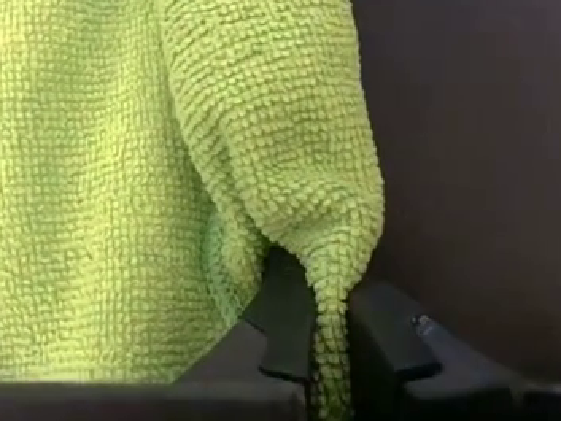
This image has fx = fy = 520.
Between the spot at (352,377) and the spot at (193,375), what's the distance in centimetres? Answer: Approx. 3.1 cm.
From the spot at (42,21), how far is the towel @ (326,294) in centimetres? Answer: Approx. 8.9 cm.
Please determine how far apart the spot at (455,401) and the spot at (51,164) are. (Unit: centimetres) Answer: Approx. 9.6 cm.
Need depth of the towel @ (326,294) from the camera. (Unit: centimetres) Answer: Approx. 8.4 cm.
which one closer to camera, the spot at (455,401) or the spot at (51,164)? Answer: The spot at (455,401).
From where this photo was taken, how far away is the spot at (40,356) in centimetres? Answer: Approx. 10.6 cm.
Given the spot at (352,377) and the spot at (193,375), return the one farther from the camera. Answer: The spot at (352,377).
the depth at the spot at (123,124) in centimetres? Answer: Approx. 11.2 cm.
